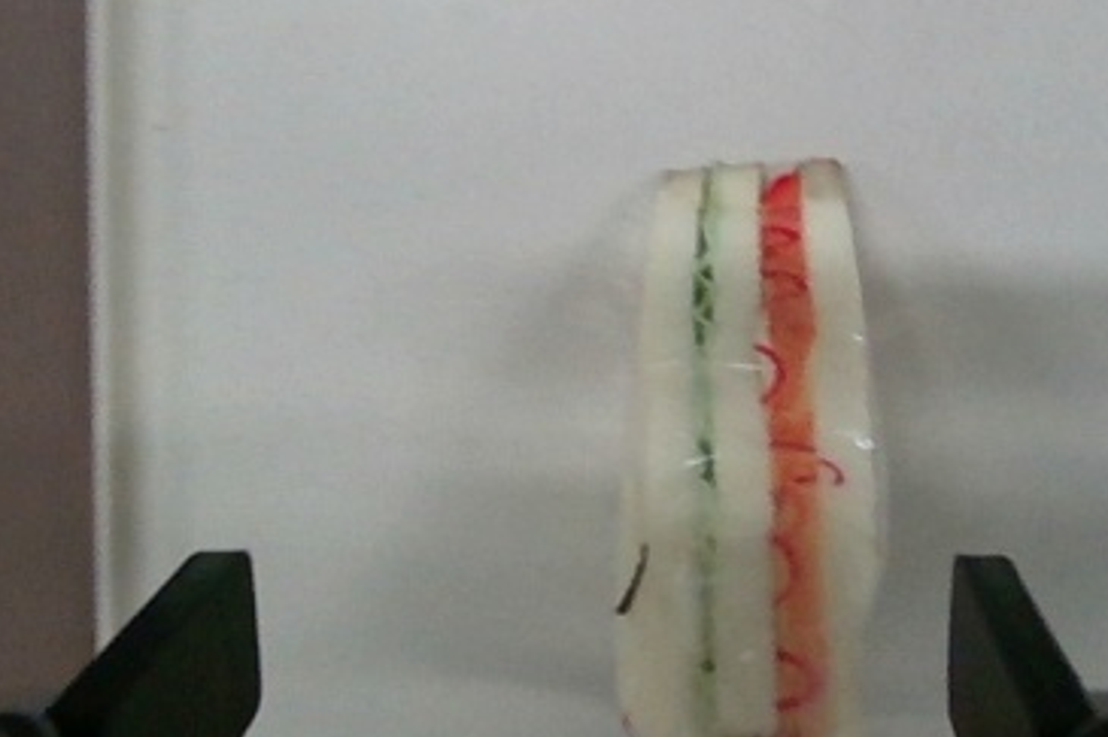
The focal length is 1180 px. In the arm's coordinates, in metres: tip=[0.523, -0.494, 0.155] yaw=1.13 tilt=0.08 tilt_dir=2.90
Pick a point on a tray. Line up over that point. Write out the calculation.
Tray: pixel (329, 213)
Where the gripper would land: (649, 395)
Gap right in the picture ≈ -0.087 m
Gap up in the picture ≈ 0.034 m
Picture right, in the arm's axes = (cos(yaw), sin(yaw)) = (cos(1.13), sin(1.13)) = (0.427, 0.904)
Picture up, in the arm's axes = (-sin(yaw), cos(yaw)) = (-0.904, 0.427)
Move = gap right * picture right + gap up * picture up = -0.087 * (0.427, 0.904) + 0.034 * (-0.904, 0.427) = (-0.068, -0.064) m
Goal = tip + move = (0.523, -0.494) + (-0.068, -0.064) = (0.455, -0.558) m
Distance to move = sqrt((-0.068)^2 + (-0.064)^2) = 0.093 m
Already lined up (within 0.02 m)? 0.093 >= 0.02, so no
